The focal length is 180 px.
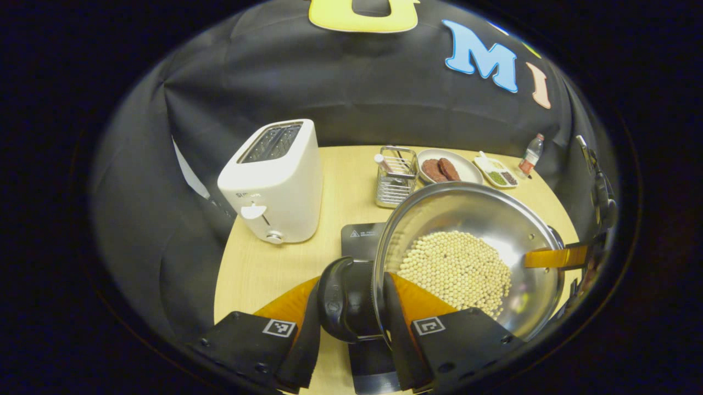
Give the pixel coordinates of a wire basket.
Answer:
(395, 175)

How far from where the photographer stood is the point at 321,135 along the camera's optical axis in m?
0.489

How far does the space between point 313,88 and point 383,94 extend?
18.8 centimetres

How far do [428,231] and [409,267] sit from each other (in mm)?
66

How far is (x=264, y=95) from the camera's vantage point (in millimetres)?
348

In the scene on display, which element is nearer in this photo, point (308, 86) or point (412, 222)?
point (412, 222)

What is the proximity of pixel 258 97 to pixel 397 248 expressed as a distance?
0.513 m

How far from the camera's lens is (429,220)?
217 mm

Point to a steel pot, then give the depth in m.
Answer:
[483,219], 0.214 m

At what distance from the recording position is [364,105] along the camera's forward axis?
42.2cm

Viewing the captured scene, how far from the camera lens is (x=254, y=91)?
1.076 feet

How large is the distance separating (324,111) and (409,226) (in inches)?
16.32

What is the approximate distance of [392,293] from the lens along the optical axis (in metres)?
0.106

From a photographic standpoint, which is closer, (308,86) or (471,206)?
(471,206)

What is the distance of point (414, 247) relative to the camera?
207mm

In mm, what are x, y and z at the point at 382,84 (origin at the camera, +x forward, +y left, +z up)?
(365, -80, 347)

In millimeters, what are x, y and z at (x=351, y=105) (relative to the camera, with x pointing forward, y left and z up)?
(421, 3, 297)

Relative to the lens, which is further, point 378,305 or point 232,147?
point 232,147

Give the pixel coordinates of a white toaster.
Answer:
(274,181)

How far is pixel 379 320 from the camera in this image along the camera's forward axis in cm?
9.0

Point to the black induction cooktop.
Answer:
[360, 237]
